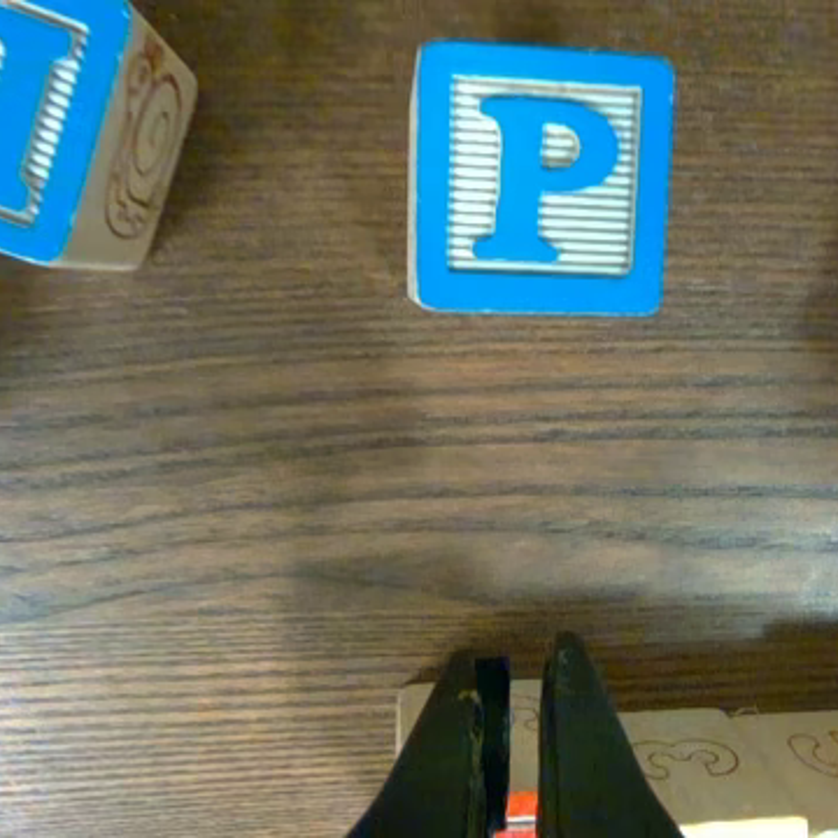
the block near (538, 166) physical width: 31 millimeters
